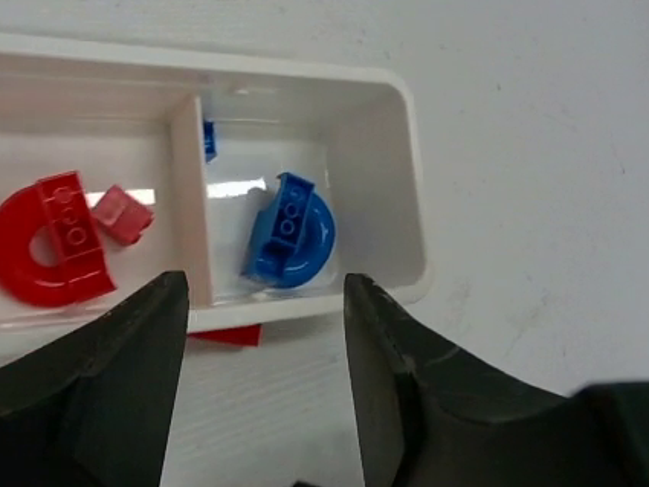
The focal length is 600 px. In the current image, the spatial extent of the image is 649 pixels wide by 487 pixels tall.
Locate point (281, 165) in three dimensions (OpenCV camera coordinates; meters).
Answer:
(-0.021, -0.038, 0.291)

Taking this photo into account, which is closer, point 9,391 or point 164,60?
point 9,391

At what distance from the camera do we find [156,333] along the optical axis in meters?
0.11

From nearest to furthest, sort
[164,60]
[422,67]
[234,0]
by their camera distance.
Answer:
1. [164,60]
2. [234,0]
3. [422,67]

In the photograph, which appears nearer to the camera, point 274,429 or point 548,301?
point 274,429

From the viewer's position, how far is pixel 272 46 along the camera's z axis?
30.0 centimetres

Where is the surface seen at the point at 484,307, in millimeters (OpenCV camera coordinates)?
(92, 36, 349)

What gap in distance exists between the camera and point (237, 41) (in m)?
0.29

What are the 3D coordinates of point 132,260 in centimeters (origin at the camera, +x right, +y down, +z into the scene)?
(-8.2, 0.7, 25.0)

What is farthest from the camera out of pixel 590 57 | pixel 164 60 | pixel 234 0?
pixel 590 57

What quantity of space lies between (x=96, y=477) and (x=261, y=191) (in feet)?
0.69

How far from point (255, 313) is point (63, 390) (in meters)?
0.14

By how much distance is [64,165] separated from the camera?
240mm

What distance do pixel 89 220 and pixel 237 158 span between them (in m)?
0.08

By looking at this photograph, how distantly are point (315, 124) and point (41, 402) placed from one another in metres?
0.24

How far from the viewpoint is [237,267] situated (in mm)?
274

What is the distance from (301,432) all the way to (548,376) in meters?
0.17

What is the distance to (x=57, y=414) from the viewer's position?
0.220 feet

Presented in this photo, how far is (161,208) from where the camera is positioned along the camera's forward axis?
0.846 ft

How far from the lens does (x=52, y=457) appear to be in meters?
0.07

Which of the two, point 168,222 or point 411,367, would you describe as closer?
point 411,367

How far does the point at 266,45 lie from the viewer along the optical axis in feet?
0.98

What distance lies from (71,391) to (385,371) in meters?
0.04
